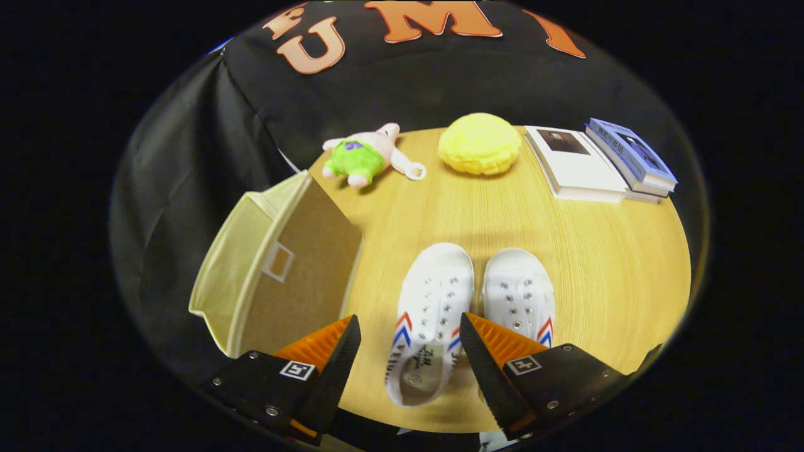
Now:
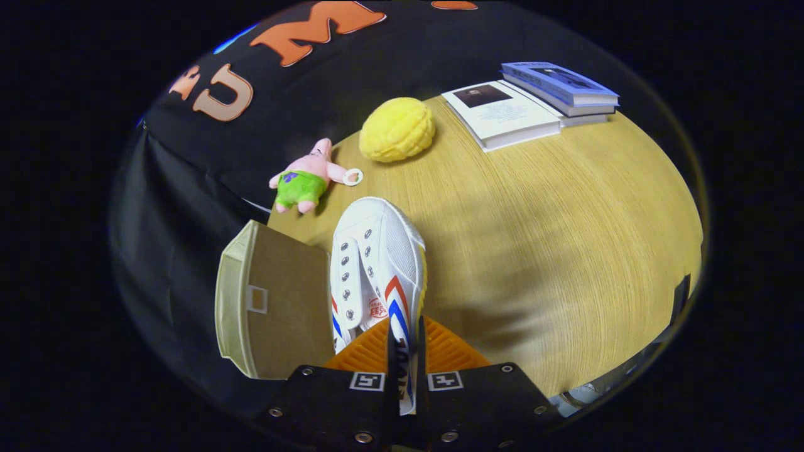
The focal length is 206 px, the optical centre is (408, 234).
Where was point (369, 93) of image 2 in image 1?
[456, 98]
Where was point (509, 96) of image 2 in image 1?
[587, 152]
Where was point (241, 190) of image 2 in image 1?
[281, 141]
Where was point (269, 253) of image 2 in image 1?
[312, 214]
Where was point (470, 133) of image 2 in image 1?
[545, 174]
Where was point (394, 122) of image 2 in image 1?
[487, 137]
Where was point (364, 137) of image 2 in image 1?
[449, 138]
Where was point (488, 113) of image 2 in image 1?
[567, 162]
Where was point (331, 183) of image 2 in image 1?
[389, 168]
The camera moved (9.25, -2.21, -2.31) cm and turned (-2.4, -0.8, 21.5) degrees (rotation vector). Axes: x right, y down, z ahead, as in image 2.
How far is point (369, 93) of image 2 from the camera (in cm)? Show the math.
Match in image 1: (456, 98)
Lens distortion: too large to triangulate
Depth by eye: about 51.7 cm
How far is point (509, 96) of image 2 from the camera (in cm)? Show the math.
Match in image 1: (587, 152)
Lens distortion: too large to triangulate
Depth by eye: about 31.2 cm
